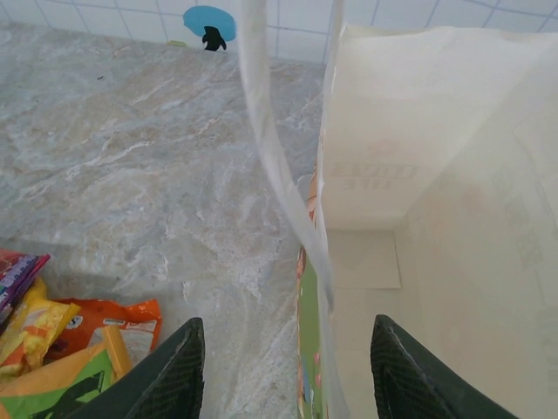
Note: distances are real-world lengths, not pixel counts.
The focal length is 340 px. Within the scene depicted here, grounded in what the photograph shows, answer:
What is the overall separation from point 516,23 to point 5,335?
0.685 meters

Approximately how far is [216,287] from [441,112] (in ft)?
0.916

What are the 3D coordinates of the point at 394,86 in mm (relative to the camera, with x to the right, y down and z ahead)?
(70, -77, 212)

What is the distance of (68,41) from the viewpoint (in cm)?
56.6

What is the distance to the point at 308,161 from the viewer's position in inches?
17.92

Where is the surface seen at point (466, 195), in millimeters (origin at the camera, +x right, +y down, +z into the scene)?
(141, -11, 259)

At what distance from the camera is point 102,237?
40.5 centimetres

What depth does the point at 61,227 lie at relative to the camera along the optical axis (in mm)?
411

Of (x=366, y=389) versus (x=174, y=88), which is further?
(x=174, y=88)

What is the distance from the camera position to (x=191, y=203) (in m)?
0.426

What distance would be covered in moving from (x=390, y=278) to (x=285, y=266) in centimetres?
11.8

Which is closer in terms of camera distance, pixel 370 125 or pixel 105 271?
pixel 370 125

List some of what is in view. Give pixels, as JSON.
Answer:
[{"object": "thin white handle", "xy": [270, 157]}]

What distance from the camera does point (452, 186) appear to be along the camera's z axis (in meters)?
0.276

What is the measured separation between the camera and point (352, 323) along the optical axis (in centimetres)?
36.1

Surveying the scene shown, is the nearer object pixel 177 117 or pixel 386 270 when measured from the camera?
pixel 386 270

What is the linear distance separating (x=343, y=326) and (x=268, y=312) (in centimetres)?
8.1

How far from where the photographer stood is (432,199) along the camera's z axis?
305mm
